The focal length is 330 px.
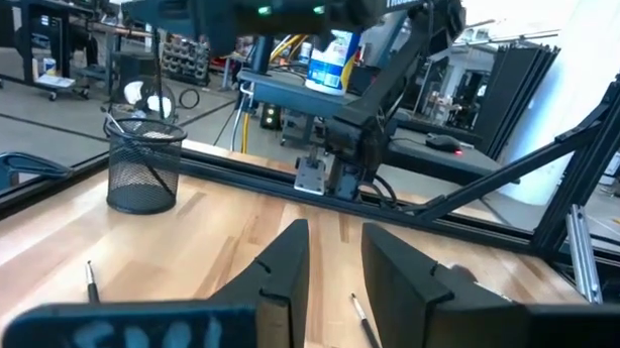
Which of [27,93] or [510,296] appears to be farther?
[27,93]

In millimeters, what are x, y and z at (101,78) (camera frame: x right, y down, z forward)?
(-2352, -1082, 3666)

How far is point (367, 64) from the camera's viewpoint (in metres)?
0.86

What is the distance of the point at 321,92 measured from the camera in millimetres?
818

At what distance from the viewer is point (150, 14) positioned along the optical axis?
32.1 cm

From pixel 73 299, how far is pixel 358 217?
38.4 cm

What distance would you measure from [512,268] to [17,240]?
0.62 metres

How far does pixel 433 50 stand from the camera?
546 millimetres

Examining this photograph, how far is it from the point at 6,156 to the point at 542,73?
168.50 inches

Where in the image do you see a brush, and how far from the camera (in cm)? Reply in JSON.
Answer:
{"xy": [365, 323], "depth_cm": 30.7}

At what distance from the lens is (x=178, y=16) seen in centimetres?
32.1

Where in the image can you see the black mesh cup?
(143,168)

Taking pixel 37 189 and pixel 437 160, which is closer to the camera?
pixel 37 189

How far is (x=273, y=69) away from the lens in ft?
3.15

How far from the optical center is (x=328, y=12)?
0.37 metres

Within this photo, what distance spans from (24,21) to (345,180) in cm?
424.2

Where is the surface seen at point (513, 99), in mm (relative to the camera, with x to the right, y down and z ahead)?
(2204, -810, 3524)

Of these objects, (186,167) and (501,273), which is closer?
(501,273)

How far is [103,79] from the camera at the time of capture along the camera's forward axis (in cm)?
370.9
